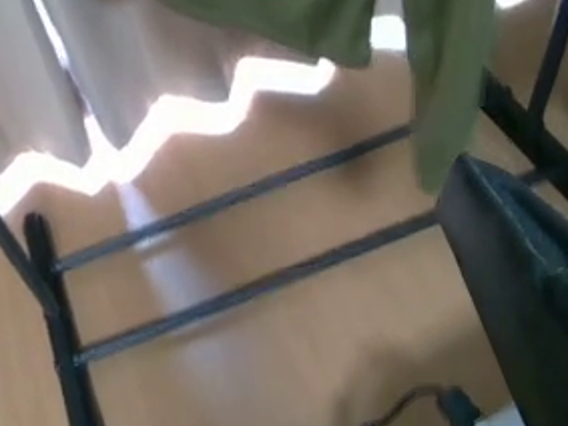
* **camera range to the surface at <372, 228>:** 95 centimetres.
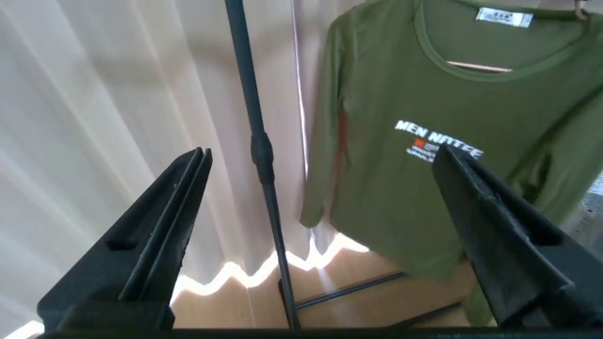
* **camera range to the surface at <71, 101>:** 54 centimetres.
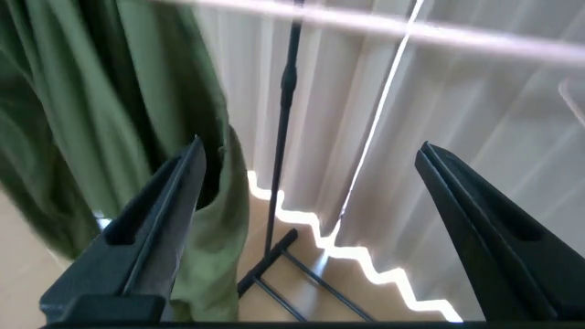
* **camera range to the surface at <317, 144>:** 89 centimetres.
